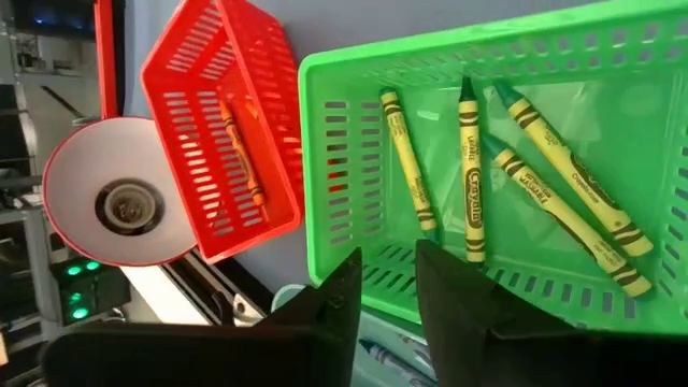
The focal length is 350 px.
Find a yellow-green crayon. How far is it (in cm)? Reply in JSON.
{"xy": [629, 237], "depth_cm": 13.3}
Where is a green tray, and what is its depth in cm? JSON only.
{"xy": [591, 58], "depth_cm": 11.9}
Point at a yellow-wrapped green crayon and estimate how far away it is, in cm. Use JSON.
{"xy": [388, 96], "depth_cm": 18.6}
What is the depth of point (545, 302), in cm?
14.3
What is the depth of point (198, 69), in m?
0.265
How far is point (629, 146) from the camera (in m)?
0.134
